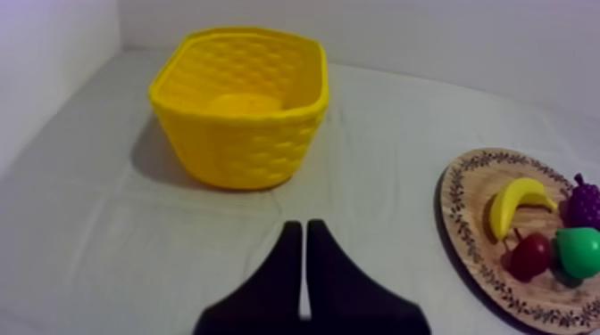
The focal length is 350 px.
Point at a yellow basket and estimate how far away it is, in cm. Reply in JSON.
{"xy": [240, 88], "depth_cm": 51.6}
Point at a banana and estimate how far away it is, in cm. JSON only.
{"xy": [523, 192], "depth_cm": 39.6}
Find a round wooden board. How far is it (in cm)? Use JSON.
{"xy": [557, 308], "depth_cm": 29.1}
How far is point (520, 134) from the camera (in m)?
0.568
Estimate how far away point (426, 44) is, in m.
0.627
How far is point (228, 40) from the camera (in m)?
0.465
